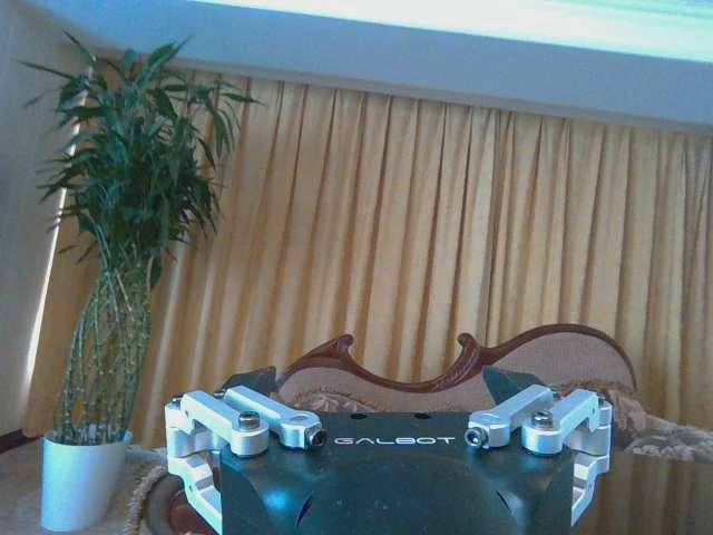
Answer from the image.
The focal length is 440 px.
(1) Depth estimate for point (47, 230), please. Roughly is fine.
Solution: 8 feet
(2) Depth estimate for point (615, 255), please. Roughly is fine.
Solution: 8 feet
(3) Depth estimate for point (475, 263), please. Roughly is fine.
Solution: 8 feet
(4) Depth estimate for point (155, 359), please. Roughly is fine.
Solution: 8 feet
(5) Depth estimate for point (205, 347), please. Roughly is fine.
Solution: 8 feet
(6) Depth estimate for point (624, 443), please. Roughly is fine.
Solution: 5 feet
